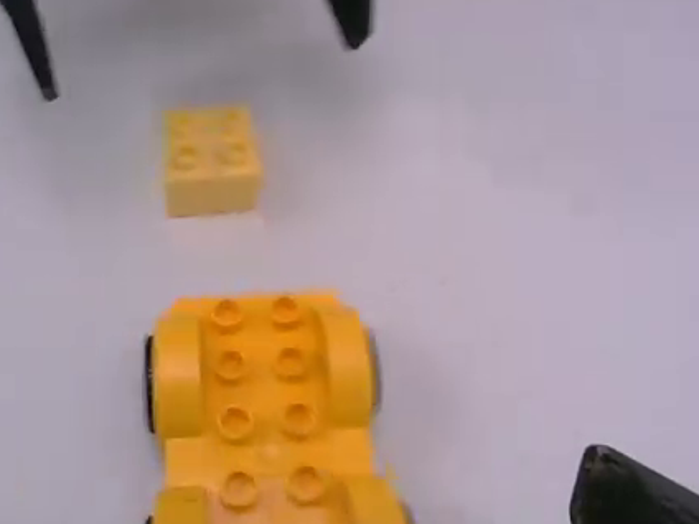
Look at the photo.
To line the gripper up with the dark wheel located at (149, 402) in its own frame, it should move 3 centimetres to the left and 4 centimetres down.
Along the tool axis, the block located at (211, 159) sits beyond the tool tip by 14 centimetres.
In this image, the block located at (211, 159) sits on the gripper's left.
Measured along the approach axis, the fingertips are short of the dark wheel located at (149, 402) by 7 centimetres.
